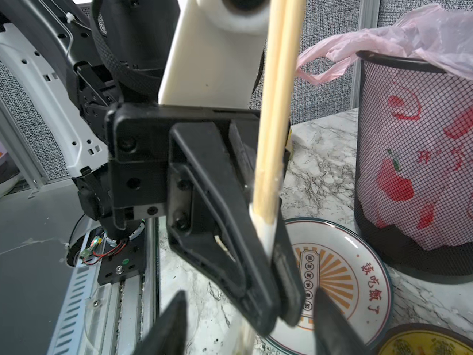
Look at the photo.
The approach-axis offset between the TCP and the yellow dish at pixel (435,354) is 89 mm.
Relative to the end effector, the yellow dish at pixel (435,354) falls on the right.
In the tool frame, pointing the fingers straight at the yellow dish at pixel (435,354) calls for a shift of 197 mm to the right and 198 mm down.
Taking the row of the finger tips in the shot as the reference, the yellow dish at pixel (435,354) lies below it.
